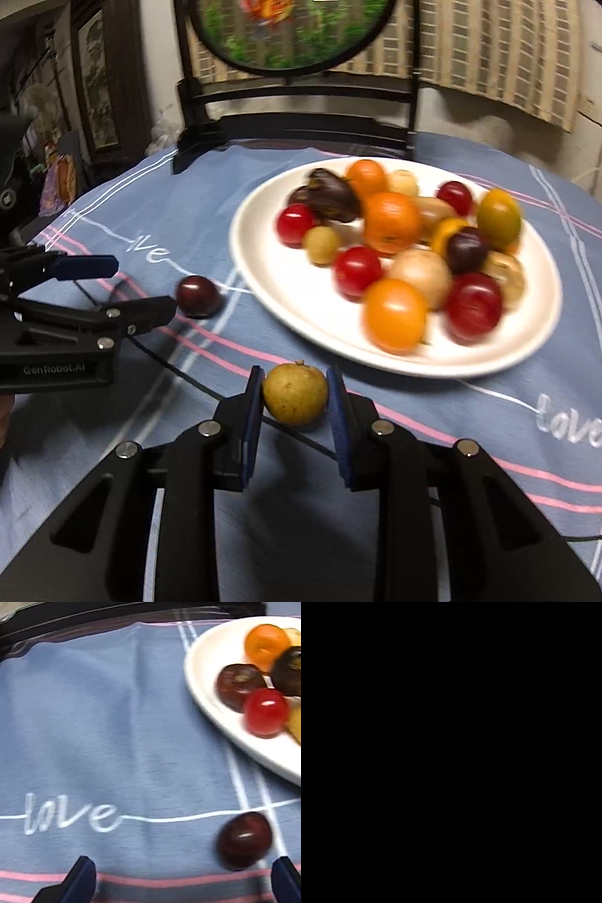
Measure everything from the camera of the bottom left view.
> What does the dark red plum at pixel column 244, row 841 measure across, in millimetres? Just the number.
30
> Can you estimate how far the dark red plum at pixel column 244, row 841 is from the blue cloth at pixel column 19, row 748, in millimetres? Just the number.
175
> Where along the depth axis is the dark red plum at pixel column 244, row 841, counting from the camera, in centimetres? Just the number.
13.0
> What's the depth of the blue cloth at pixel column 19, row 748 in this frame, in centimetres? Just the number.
19.5
